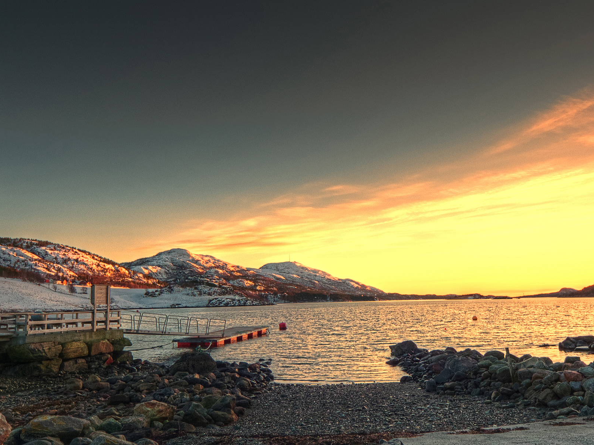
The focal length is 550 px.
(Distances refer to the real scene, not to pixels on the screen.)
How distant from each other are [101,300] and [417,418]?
2148 cm

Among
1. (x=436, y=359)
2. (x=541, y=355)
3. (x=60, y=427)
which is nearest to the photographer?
(x=60, y=427)

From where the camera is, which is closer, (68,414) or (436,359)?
(68,414)

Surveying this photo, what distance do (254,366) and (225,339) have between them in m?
20.3

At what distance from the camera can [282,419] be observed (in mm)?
16238

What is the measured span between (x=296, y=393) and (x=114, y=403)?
671 centimetres

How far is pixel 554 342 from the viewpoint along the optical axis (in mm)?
41919

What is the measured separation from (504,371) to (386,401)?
5.05 metres

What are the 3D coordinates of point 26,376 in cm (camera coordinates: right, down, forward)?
(-1181, 687, 2577)

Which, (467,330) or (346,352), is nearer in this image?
(346,352)

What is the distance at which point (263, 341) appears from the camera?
168ft

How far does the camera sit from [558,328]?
5749 centimetres

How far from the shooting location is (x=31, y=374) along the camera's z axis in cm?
2607

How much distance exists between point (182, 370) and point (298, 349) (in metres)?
17.9

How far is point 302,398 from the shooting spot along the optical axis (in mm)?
20270

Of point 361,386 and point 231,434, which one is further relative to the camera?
point 361,386

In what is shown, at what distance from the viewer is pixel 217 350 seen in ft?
144

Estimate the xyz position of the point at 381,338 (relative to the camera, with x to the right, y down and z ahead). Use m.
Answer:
(8.10, 10.79, 50.38)

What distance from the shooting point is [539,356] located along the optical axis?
3151cm

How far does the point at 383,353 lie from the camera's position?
37413mm

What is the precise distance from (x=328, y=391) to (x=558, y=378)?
8.62 metres

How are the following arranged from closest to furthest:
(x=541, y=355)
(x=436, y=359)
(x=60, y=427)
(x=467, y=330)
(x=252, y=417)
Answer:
(x=60, y=427)
(x=252, y=417)
(x=436, y=359)
(x=541, y=355)
(x=467, y=330)

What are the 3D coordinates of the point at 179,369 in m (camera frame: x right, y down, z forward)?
(-5.14, 6.72, 25.66)
